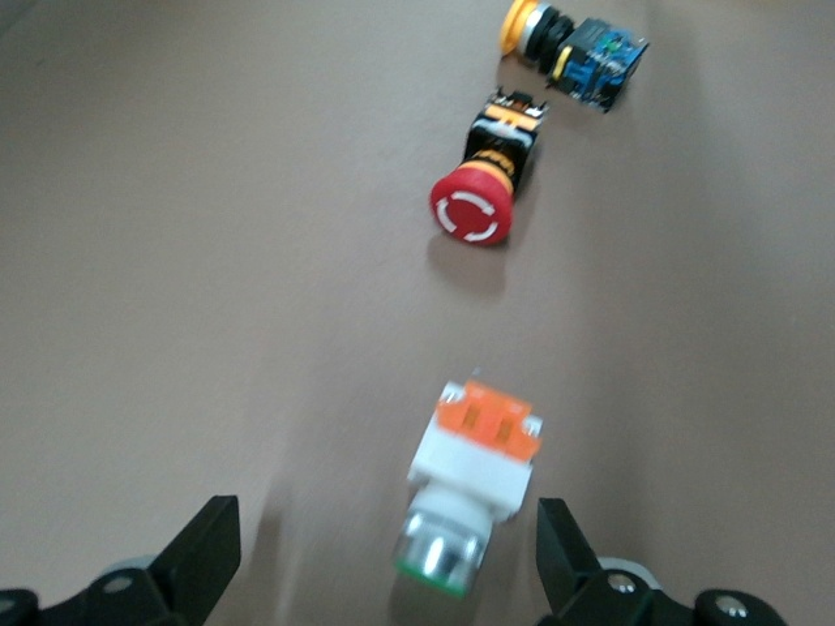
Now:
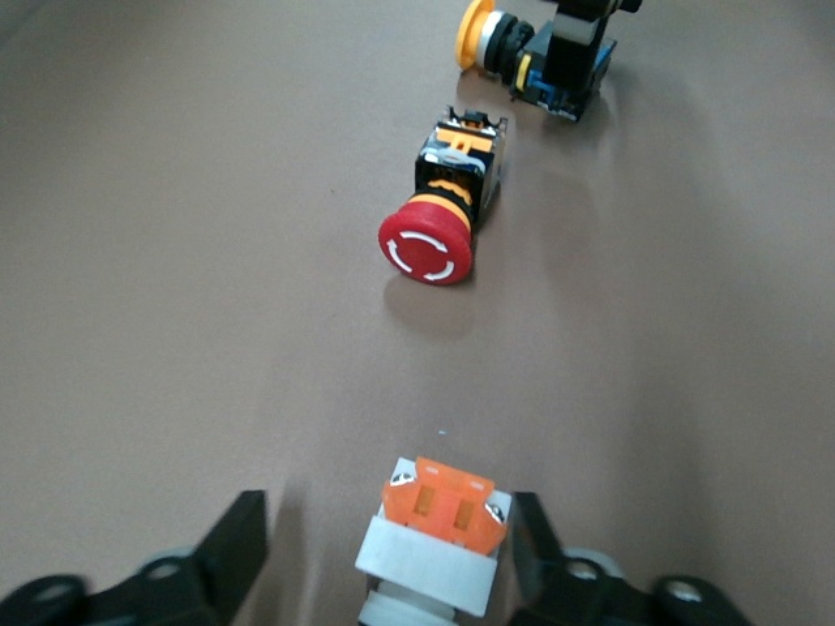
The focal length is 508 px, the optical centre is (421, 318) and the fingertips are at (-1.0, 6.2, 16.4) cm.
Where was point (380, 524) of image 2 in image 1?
[431, 435]
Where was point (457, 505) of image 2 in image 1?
[499, 421]
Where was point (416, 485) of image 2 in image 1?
[465, 403]
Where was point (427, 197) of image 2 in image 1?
[477, 165]
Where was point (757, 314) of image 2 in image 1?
[752, 296]
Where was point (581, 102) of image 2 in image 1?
[611, 95]
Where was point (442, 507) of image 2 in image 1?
[487, 423]
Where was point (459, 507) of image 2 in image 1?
[501, 424]
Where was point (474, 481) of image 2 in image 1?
[514, 403]
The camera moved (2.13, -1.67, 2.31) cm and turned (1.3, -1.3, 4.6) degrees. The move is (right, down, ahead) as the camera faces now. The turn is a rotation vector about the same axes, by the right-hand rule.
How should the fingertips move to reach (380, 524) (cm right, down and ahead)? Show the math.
Match in image 1: (431, 435)
Lens distortion: small
With the camera's turn undone = (431, 435) rotated by (-1.3, 1.3, -4.6) degrees = (452, 446)
Disparity in y = 446 - 524 = -78 px
Pixels from centre = 446 - 318 = 128 px
Depth = (focal length × move down - pixels from centre × move ahead) / disparity = (508 × (-1.67) - 128 × 2.31) / (-78) = (-848.36 - 295.68) / (-78) = -1144.04 / (-78) = 14.7 cm
Right of the camera = (x - centre x) × depth / focal length = (380 - 421) × 14.7 / 508 = -1.2 cm
Down from the camera = (y - centre y) × depth / focal length = (524 - 318) × 14.7 / 508 = 6.0 cm
From the fingertips = (right, down, depth) - fingertips = (-1.2, 6.0, 14.7) - (-1.0, 6.2, 16.4) = (-0.2, -0.2, -1.7) cm
Would the fingertips close on that exact spot? yes
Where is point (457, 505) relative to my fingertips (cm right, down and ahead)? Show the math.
Match in image 1: (499, 421)
Lens distortion: small
With the camera's turn undone = (499, 421) rotated by (-1.3, 1.3, -4.6) degrees = (520, 426)
Disparity in y = 426 - 505 = -79 px
Pixels from centre = 426 - 318 = 108 px
Depth = (focal length × move down - pixels from centre × move ahead) / disparity = (508 × (-1.67) - 108 × 2.31) / (-79) = (-848.36 - 249.48) / (-79) = -1097.84 / (-79) = 13.9 cm
Right of the camera = (x - centre x) × depth / focal length = (457 - 421) × 13.9 / 508 = 1.0 cm
Down from the camera = (y - centre y) × depth / focal length = (505 - 318) × 13.9 / 508 = 5.1 cm
From the fingertips = (right, down, depth) - fingertips = (1.0, 5.1, 13.9) - (-1.0, 6.2, 16.4) = (2.0, -1.1, -2.5) cm
Would the fingertips close on that exact spot? maybe
